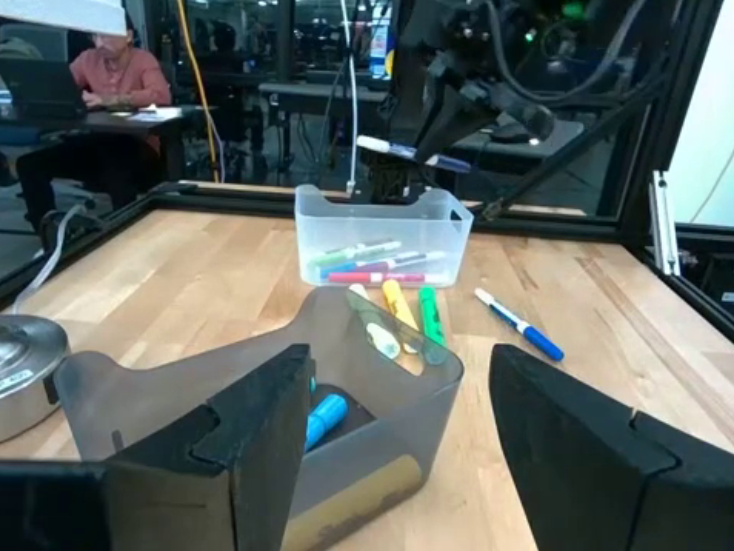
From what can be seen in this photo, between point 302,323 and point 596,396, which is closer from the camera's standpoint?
point 596,396

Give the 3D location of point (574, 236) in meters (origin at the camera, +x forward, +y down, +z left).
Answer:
(0.731, -0.057, -0.299)

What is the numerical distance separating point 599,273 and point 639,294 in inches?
2.33

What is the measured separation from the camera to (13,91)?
185.1cm

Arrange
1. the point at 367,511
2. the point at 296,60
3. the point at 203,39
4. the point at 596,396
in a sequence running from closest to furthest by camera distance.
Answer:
the point at 596,396
the point at 367,511
the point at 296,60
the point at 203,39

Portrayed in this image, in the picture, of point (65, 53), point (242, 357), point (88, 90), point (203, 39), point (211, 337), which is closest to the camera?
point (242, 357)

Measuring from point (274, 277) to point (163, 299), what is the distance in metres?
0.124

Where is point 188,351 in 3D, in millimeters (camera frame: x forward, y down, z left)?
(413, 64, 151)

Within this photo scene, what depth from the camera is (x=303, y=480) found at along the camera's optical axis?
0.222 metres

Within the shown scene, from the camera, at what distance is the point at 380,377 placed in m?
0.347

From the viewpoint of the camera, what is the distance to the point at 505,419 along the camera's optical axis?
3.68 inches

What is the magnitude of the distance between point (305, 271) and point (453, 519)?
1.057 feet

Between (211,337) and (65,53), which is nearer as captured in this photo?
(211,337)

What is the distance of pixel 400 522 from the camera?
0.279m

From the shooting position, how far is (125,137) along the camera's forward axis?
208.2 cm

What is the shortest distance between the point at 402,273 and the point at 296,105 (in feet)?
2.584

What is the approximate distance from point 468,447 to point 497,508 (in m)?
0.051

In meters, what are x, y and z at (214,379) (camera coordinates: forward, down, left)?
(0.330, 0.070, 0.103)

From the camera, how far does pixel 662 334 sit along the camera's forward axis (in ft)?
1.646

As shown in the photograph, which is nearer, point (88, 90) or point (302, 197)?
point (302, 197)

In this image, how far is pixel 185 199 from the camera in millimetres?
740

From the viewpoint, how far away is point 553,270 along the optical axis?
0.629 meters

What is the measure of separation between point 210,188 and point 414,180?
33.4cm
